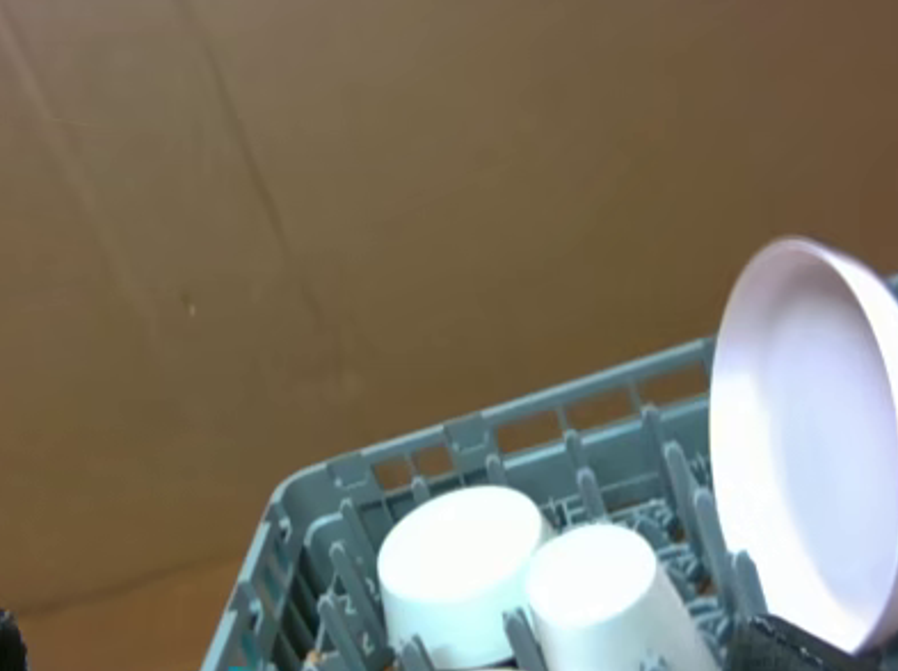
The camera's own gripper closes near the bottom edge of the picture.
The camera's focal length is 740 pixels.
Camera distance of the white bowl @ (828,453) (inches)?

approximately 13.4 inches

What's the distance to the cup @ (608,615) from the camera position (inches)?

approximately 11.5 inches

Which direction and how far sideways to align the fingertips with the cup @ (608,615) (inches)?

3.6 inches right

In order to align with the white bowl @ (828,453), should the arm translate left or right?

right

